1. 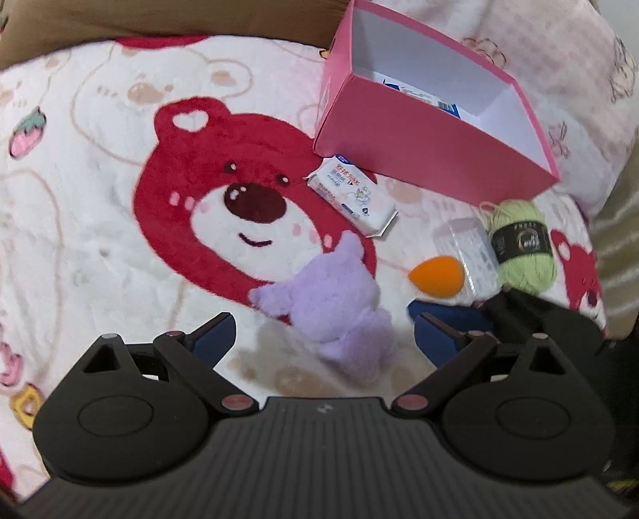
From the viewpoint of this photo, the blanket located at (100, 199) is 0.203 metres away.
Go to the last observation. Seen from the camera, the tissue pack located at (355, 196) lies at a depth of 0.268 metres.
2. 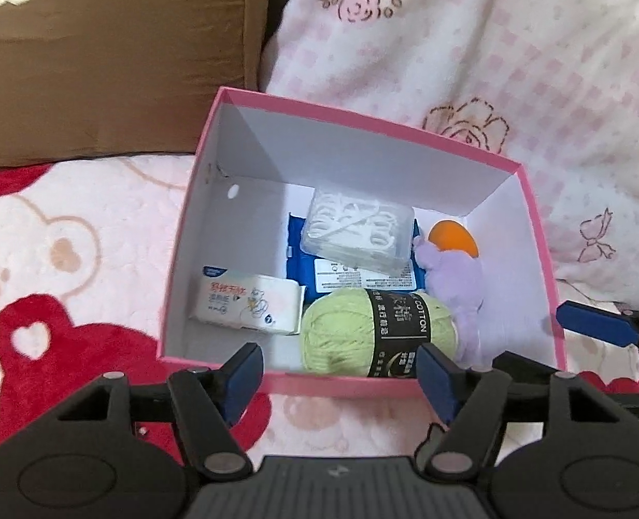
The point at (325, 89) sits 0.315 metres from the camera.
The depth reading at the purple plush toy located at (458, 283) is 0.321 metres.
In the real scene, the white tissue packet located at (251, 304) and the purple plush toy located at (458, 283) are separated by 0.176 metres, point to point.
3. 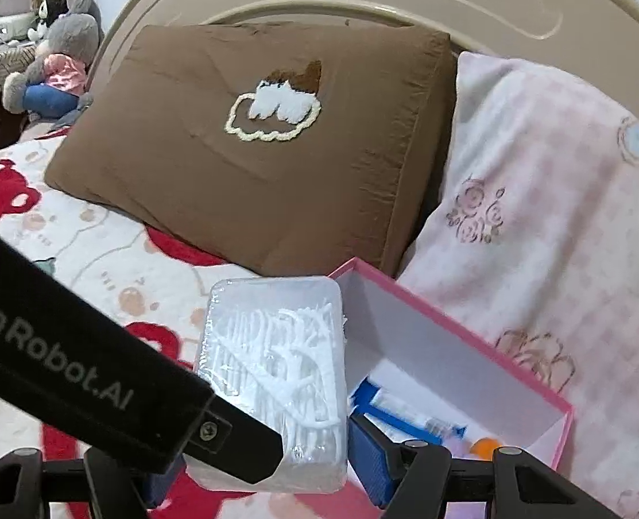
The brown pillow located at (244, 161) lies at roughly 0.532 metres from the camera.
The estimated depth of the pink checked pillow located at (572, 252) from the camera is 0.363 metres.
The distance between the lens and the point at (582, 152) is 0.340 metres.
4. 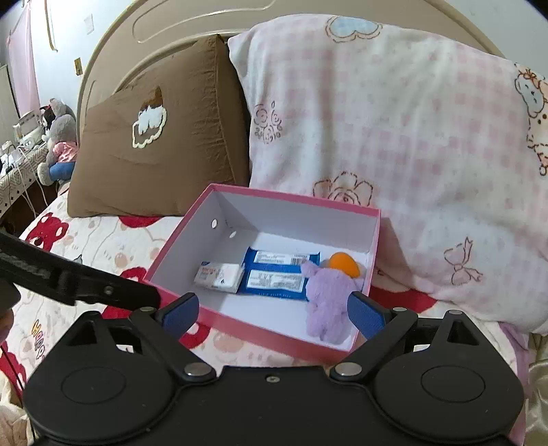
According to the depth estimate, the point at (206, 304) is 0.399 metres from the camera.
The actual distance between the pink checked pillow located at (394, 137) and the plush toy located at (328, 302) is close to 0.237 metres.
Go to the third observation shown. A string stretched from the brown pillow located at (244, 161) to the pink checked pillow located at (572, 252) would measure 0.392 metres.
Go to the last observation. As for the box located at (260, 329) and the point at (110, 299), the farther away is the box located at (260, 329).
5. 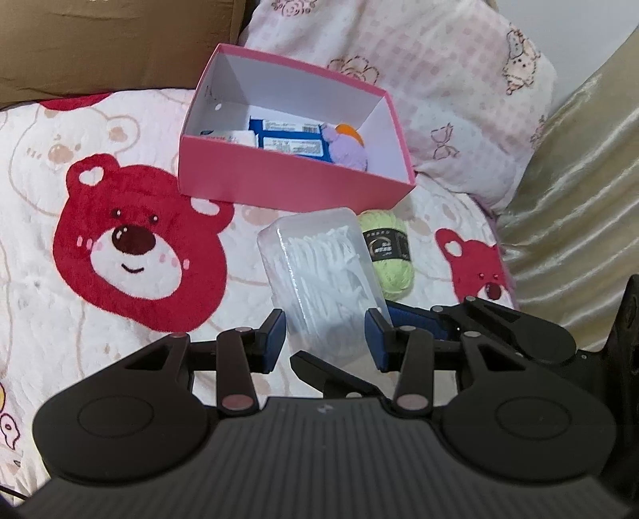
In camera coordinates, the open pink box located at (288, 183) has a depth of 0.339 metres.
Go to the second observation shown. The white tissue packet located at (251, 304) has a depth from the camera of 0.291 metres.
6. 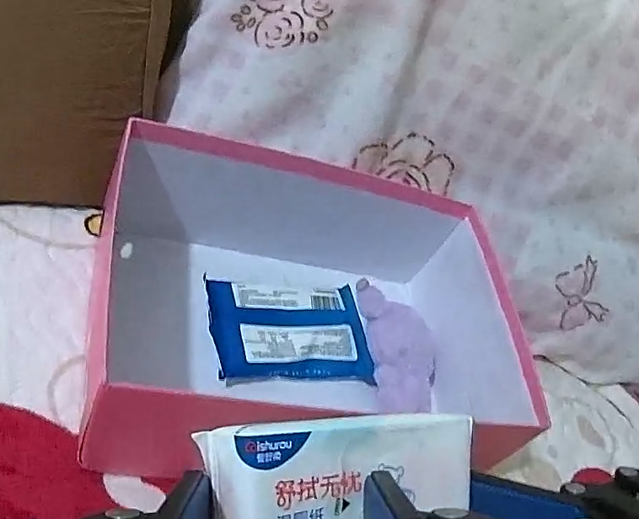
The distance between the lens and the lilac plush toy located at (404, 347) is 0.447 metres.
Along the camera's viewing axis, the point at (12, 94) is 0.385 metres out.
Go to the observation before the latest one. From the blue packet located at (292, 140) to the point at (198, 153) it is 0.176 metres.
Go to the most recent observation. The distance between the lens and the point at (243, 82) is 0.459 metres.
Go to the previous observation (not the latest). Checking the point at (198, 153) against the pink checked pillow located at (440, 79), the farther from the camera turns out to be the pink checked pillow located at (440, 79).
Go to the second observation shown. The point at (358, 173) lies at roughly 0.354 metres from the camera.
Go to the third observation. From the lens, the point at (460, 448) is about 0.358 metres away.
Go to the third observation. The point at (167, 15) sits 0.749 metres from the camera.
